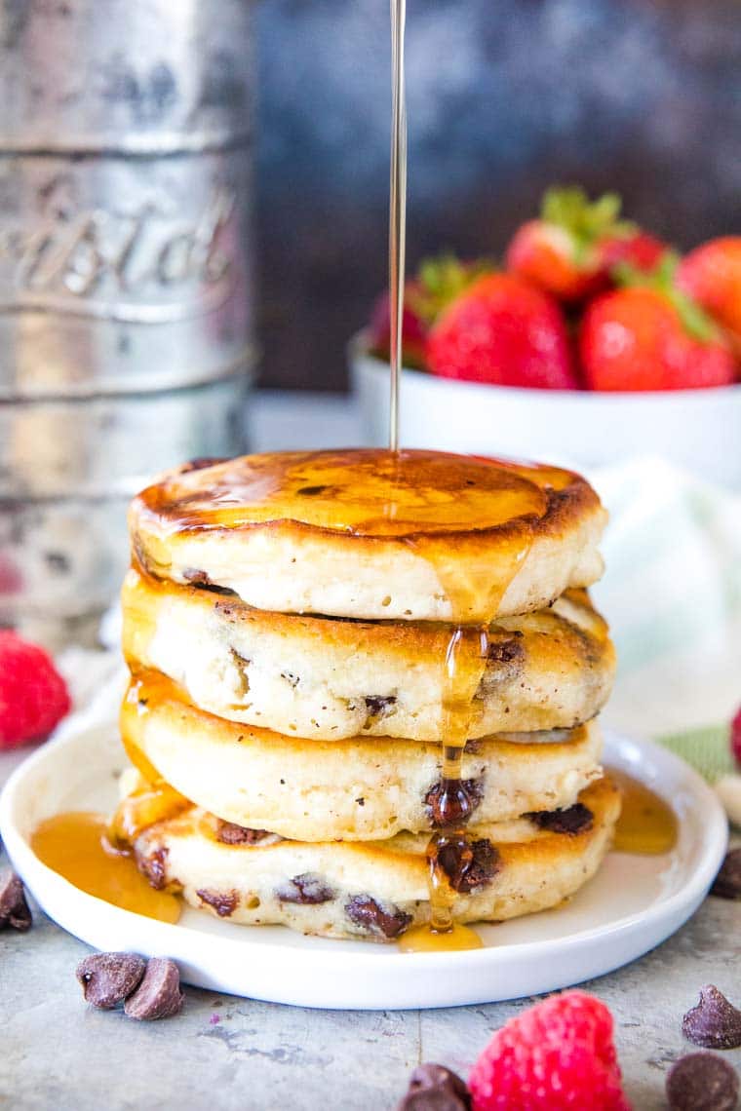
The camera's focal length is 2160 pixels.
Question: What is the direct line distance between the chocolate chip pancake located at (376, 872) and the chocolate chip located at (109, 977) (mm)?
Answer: I get 55 mm.

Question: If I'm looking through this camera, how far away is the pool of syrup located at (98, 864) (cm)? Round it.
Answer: Roughly 43 cm from the viewpoint.

